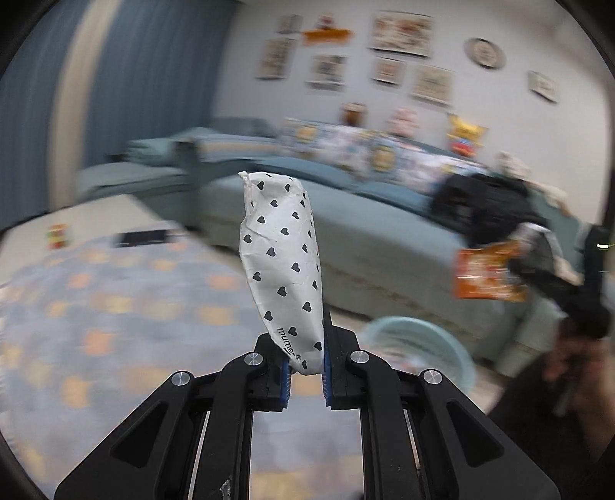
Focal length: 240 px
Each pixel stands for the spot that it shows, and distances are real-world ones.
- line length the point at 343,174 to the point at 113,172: 1.46 m
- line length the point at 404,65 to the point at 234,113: 1.69 m
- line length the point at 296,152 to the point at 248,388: 1.60 m
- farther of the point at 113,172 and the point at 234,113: the point at 234,113
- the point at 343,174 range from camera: 1.33 m
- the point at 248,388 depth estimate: 0.07 m
